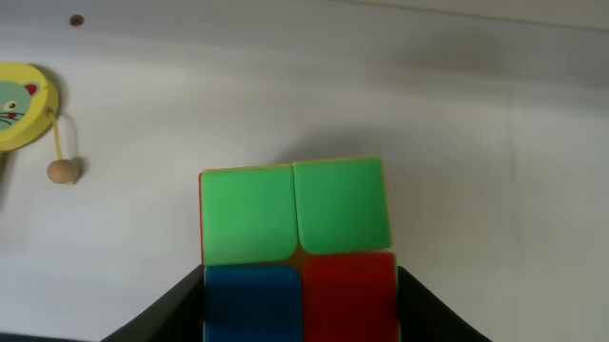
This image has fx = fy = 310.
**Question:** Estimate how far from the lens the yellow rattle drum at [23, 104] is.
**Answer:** Roughly 160 mm.

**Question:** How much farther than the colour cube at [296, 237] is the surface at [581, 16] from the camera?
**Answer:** Roughly 121 mm.

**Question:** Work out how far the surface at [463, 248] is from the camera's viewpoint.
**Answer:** Roughly 157 mm.

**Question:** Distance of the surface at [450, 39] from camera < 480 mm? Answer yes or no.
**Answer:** Yes.

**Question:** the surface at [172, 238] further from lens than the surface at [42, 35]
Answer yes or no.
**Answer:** No.

